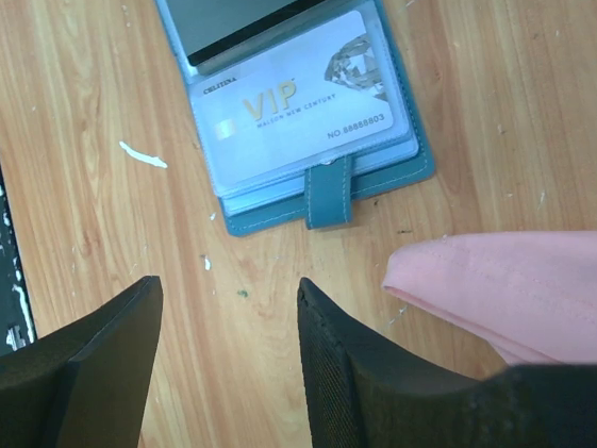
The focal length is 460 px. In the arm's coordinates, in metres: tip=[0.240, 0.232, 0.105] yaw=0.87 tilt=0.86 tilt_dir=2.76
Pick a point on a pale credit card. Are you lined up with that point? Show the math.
Pale credit card: pixel (296, 103)
Spot straight below the gripper: (290, 256)
Error right in the picture: about 0.007 m
Error up in the picture: about 0.073 m
Picture right, in the arm's axes = (cos(yaw), sin(yaw)) = (cos(0.87), sin(0.87)) = (0.645, 0.764)
Picture up, in the arm's axes = (-sin(yaw), cos(yaw)) = (-0.764, 0.645)
Move = error right * picture right + error up * picture up = 0.007 * (0.645, 0.764) + 0.073 * (-0.764, 0.645) = (-0.051, 0.052) m
Target = tip + move = (0.240, 0.232) + (-0.051, 0.052) = (0.189, 0.284) m
Distance to move = sqrt((-0.051)^2 + 0.052^2) = 0.073 m
Lined up (within 0.02 m)? 0.073 >= 0.02, so no
